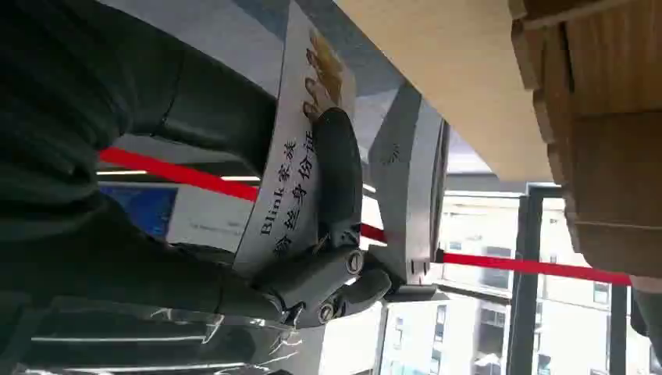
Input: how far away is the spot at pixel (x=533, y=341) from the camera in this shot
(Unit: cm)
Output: 265.3 centimeters.
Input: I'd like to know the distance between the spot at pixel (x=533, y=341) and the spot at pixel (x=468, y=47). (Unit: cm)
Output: 313.9 centimeters.
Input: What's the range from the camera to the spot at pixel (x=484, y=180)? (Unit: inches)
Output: 120.2 inches.
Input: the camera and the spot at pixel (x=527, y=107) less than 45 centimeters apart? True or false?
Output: True.
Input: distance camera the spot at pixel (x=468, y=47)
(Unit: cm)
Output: 22.9 centimeters.
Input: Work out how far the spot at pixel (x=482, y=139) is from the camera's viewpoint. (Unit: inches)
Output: 15.2 inches.
